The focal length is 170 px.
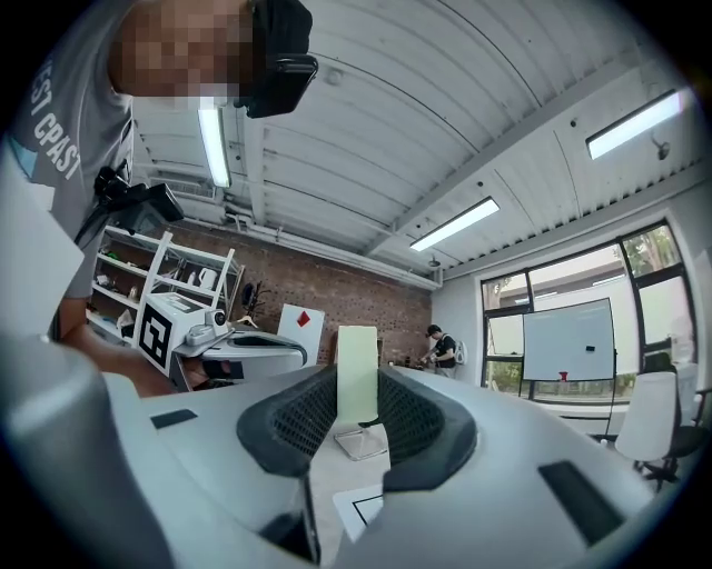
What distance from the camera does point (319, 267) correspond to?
2920 mm

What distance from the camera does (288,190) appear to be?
1957 mm

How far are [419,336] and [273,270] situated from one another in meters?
3.228

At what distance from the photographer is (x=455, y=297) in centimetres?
330.8

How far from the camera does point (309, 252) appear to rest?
105.28 inches

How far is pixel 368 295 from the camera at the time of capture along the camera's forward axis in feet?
10.550

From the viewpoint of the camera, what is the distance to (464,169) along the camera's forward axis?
1.270 meters

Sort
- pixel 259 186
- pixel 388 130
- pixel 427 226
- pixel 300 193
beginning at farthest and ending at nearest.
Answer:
1. pixel 427 226
2. pixel 300 193
3. pixel 259 186
4. pixel 388 130

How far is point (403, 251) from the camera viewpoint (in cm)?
308.3

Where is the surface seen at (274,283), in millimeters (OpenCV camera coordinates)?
(-1325, -18, 2542)

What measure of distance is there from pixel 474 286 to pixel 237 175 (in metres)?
4.391

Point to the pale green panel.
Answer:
(358,346)

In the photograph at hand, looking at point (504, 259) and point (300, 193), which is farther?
point (504, 259)

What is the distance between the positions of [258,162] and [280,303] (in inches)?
77.69

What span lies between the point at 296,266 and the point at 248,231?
951 mm

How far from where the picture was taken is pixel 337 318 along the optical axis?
286.5 cm

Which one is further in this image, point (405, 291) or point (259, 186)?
point (405, 291)

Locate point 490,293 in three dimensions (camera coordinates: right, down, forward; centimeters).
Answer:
(268.9, 17.9, 286.7)
